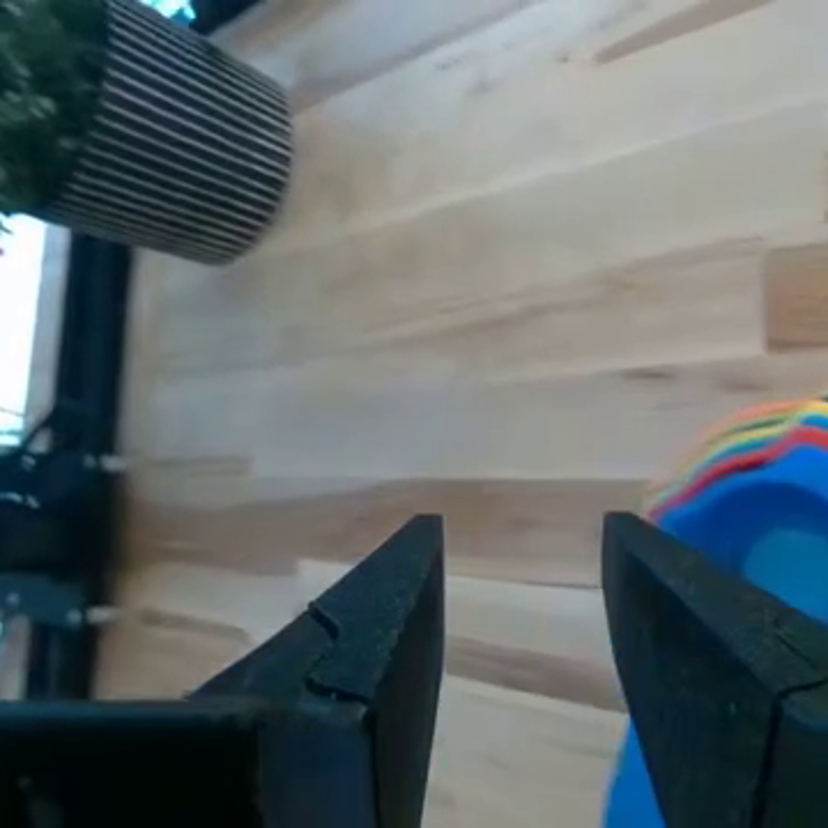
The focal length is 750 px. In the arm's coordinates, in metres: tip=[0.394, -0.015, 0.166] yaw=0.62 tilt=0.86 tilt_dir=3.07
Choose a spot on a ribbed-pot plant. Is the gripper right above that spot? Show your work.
Ribbed-pot plant: pixel (60, 111)
Where the gripper would land: (782, 535)
Offset right in the picture: about -0.298 m
Offset up in the picture: about 0.198 m
Picture right, in the arm's axes = (cos(yaw), sin(yaw)) = (cos(0.62), sin(0.62)) = (0.814, 0.581)
Picture up, in the arm's axes = (-sin(yaw), cos(yaw)) = (-0.581, 0.814)
Move = offset right * picture right + offset up * picture up = -0.298 * (0.814, 0.581) + 0.198 * (-0.581, 0.814) = (-0.358, -0.012) m
New position = tip + move = (0.394, -0.015) + (-0.358, -0.012) = (0.036, -0.027) m
Length of the move = sqrt((-0.358)^2 + (-0.012)^2) = 0.358 m
Lined up (within 0.02 m)? 0.358 >= 0.02, so no
